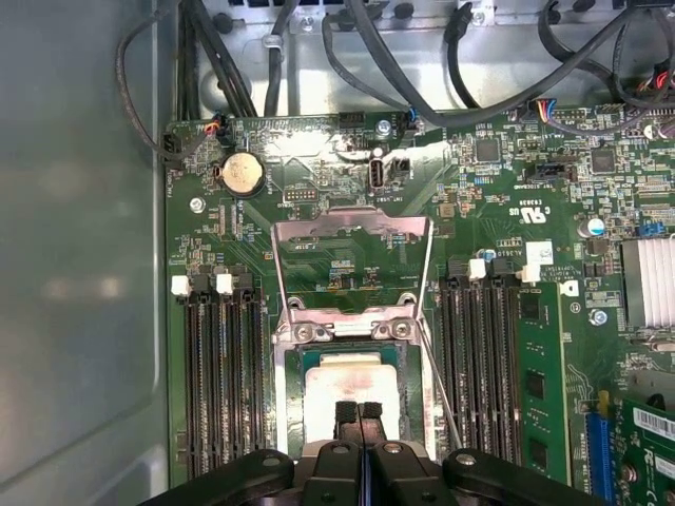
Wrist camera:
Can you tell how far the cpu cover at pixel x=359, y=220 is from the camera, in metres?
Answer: 0.202
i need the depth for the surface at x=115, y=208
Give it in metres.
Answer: 0.166
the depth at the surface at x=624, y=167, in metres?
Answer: 0.209
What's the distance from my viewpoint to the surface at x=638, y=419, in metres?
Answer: 0.170
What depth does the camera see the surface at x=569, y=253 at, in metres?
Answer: 0.206
